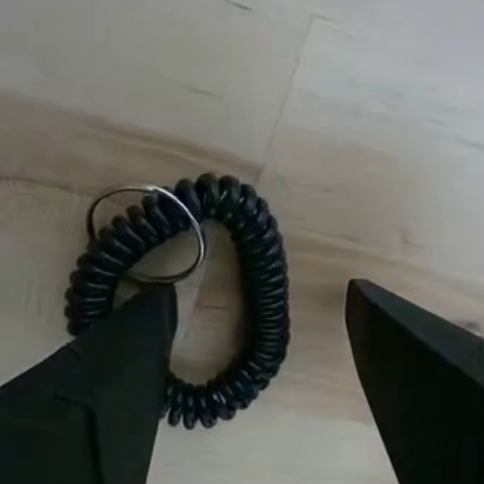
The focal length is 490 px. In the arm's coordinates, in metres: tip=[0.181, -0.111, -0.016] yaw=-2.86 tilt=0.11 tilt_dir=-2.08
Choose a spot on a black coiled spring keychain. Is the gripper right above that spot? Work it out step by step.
Black coiled spring keychain: pixel (263, 290)
Spot straight below the gripper: (268, 305)
Gap right in the picture ≈ -0.002 m
Gap up in the picture ≈ 0.007 m
Picture right, in the arm's axes = (cos(yaw), sin(yaw)) = (cos(-2.86), sin(-2.86)) = (-0.961, -0.278)
Picture up, in the arm's axes = (-sin(yaw), cos(yaw)) = (0.278, -0.961)
Move = gap right · picture right + gap up · picture up = -0.002 · (-0.961, -0.278) + 0.007 · (0.278, -0.961) = (0.004, -0.006) m
Goal = tip + move = (0.181, -0.111) + (0.004, -0.006) = (0.185, -0.117) m
Distance to move = √(0.004² + (-0.006)²) = 0.007 m
Lined up (within 0.02 m)? 0.007 < 0.02, so yes
